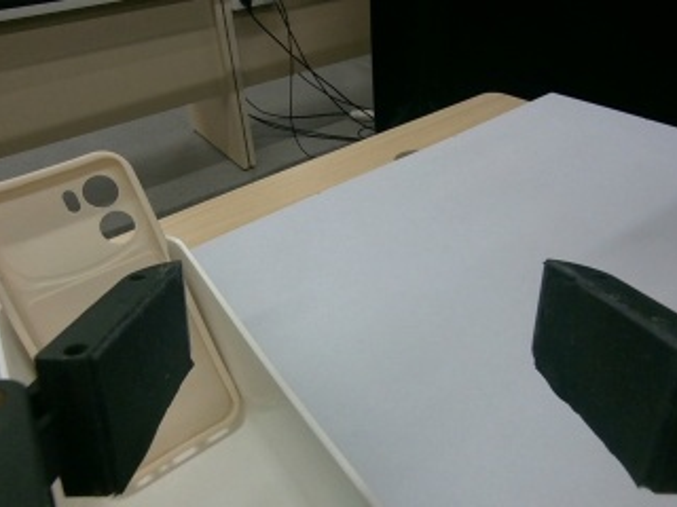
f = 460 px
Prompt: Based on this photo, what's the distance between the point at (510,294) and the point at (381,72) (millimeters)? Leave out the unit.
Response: 1284

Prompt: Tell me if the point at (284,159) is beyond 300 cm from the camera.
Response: Nope.

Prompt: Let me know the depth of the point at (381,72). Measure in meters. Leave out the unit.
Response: 1.477

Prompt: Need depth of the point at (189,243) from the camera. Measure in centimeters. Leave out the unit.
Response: 44.9

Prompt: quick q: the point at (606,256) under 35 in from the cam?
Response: Yep.

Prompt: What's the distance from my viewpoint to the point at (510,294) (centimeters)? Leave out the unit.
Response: 34.9

